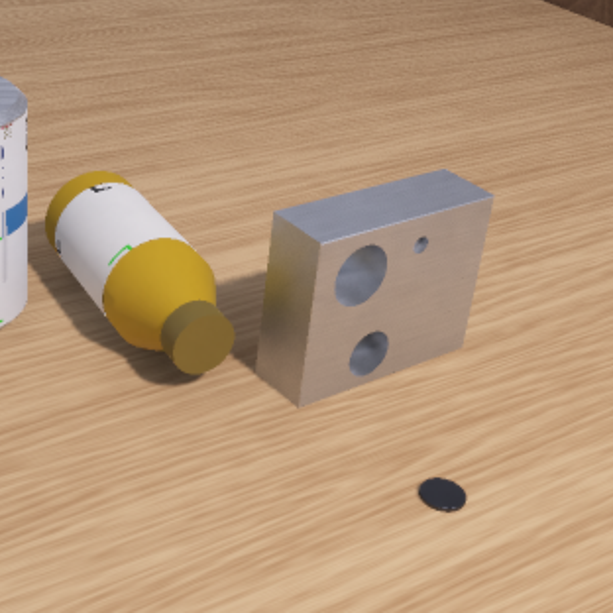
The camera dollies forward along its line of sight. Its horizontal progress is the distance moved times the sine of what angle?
59°
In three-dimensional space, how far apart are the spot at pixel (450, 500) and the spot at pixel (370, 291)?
9.7 centimetres
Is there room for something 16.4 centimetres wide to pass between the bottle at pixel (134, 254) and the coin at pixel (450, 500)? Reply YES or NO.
NO
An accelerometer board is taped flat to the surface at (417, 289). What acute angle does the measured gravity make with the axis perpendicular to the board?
90°
